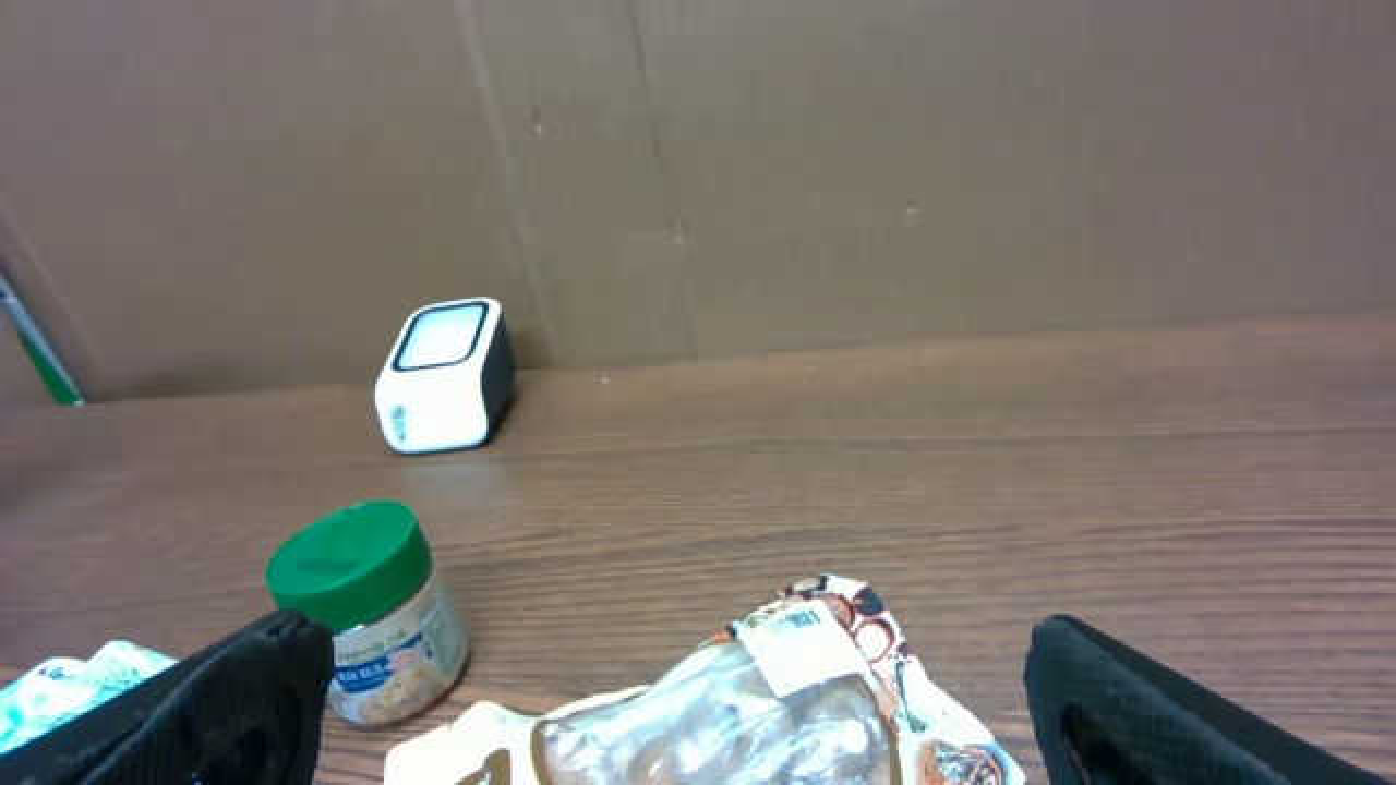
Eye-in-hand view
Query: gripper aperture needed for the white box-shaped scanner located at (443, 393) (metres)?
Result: 0.12m
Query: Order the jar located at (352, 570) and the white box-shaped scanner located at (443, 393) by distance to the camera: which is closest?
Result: The jar
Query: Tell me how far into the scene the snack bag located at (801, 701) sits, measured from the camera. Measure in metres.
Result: 0.26m
